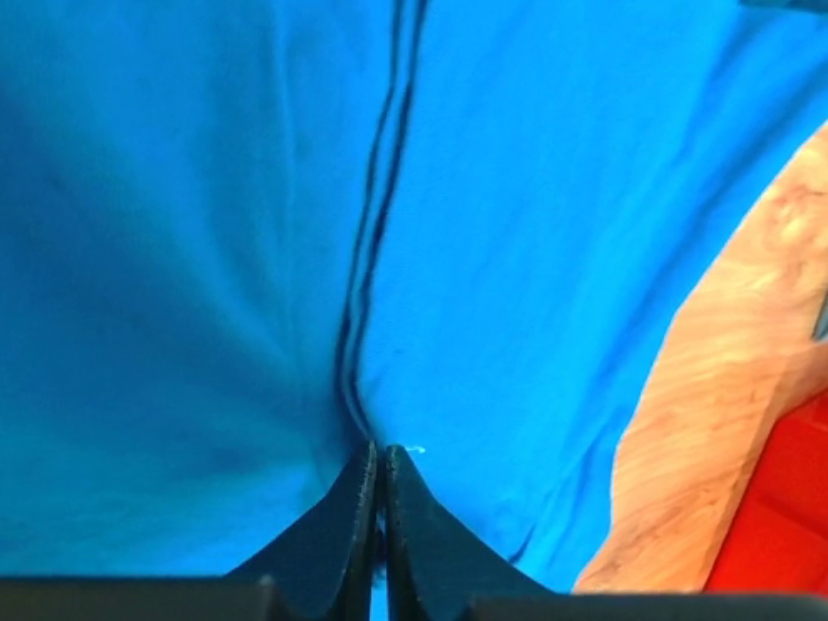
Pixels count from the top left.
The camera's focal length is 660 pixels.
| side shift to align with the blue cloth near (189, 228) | 3.3 centimetres left. |
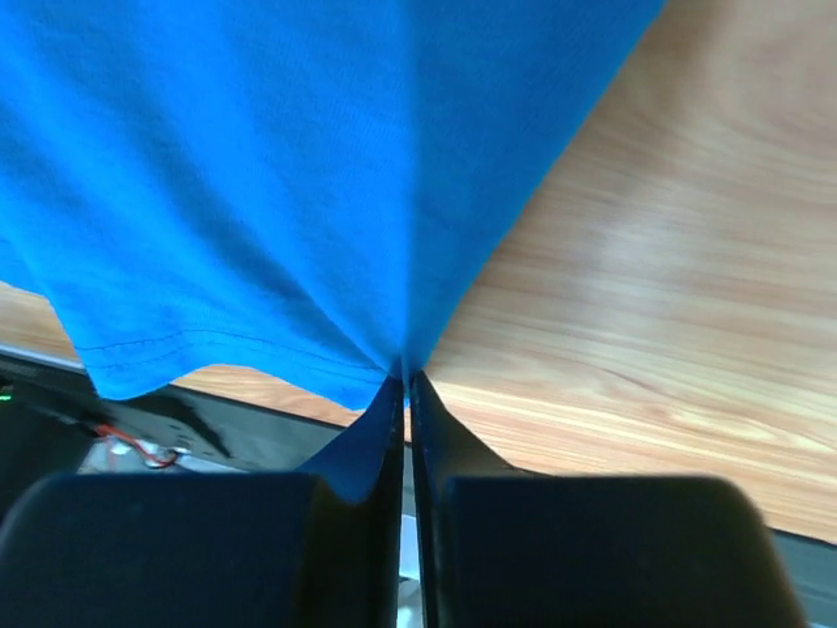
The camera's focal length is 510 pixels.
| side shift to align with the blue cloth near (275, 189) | 2.4 centimetres left. |
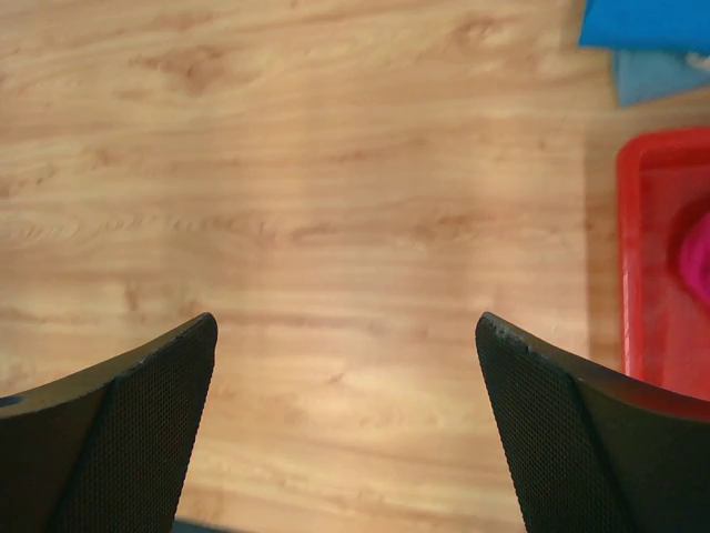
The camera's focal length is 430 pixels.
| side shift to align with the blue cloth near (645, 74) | 23.9 centimetres right. |
